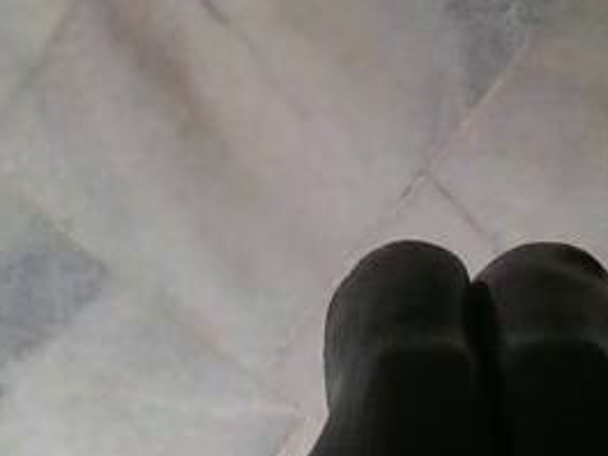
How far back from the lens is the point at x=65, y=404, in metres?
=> 0.719 metres
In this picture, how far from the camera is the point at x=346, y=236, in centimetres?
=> 64.9 centimetres
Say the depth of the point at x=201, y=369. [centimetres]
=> 68.6 centimetres
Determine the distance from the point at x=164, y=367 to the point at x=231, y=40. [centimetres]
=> 23.6 centimetres
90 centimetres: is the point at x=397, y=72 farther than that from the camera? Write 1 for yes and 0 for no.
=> 0
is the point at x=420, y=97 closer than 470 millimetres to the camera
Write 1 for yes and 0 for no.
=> 0
